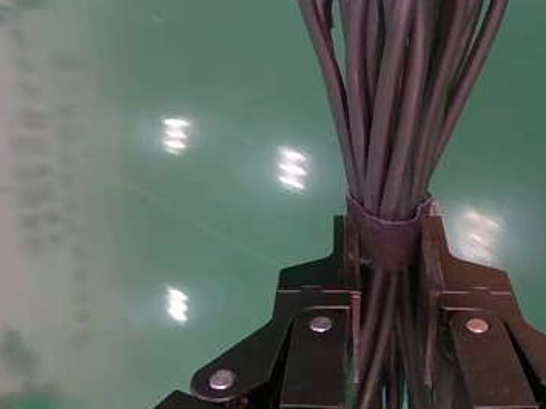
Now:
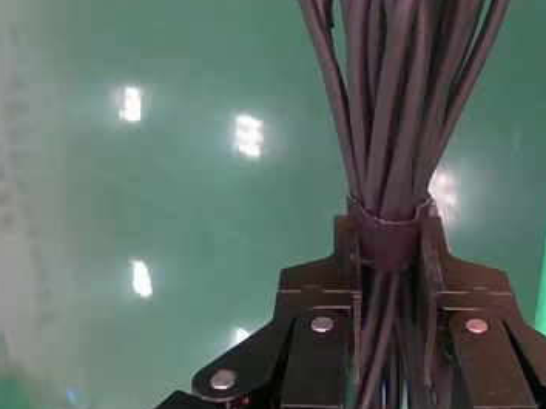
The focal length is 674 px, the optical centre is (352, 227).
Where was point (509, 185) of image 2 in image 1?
out of view
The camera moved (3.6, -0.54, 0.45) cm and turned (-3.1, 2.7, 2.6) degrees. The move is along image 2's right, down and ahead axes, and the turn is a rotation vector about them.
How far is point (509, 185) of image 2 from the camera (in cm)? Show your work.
Same point in image 1: out of view, so can't triangulate
Depth: about 46.6 cm
